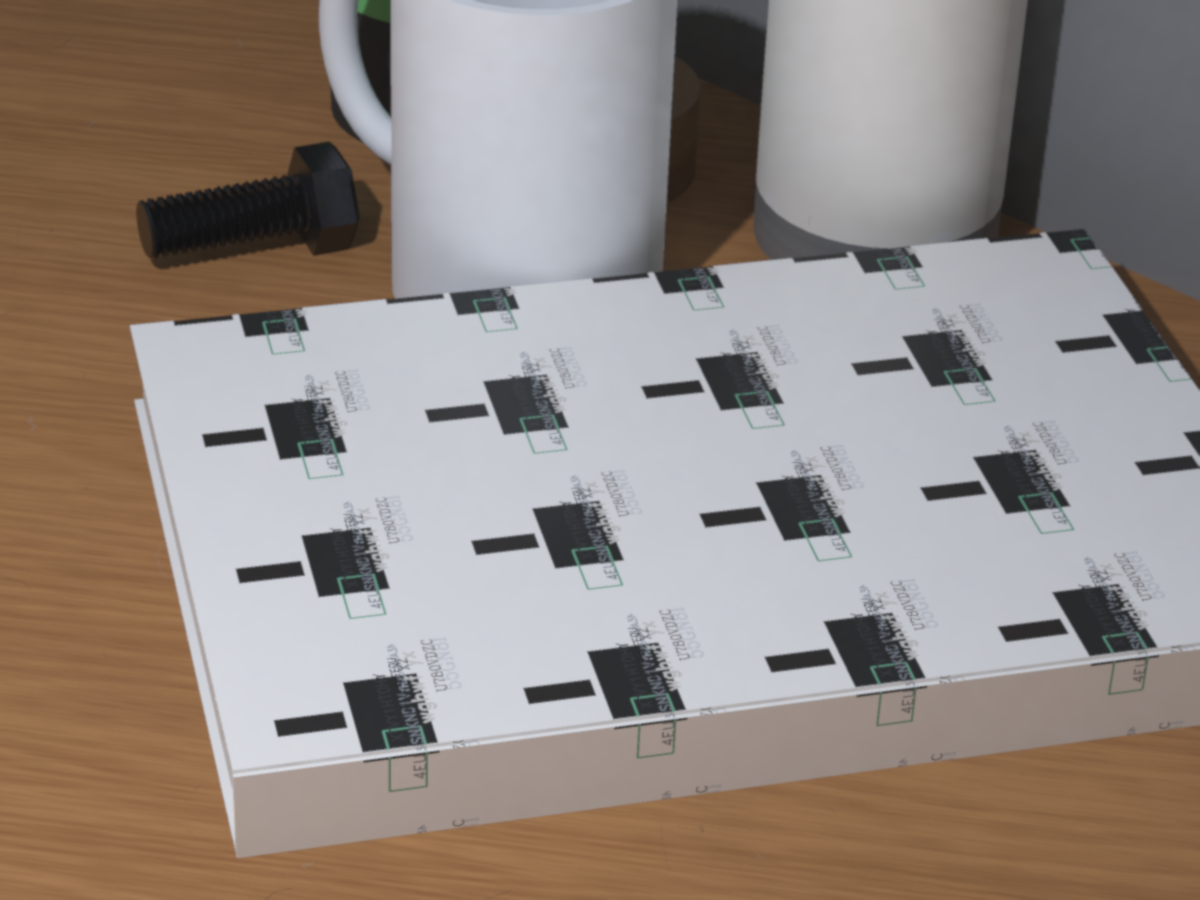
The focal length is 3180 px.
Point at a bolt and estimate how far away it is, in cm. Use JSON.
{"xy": [260, 209], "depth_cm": 81.9}
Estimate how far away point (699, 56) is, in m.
0.916
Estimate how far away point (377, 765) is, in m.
0.637
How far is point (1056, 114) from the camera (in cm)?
83.6
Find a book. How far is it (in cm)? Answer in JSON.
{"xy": [673, 532], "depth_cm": 70.0}
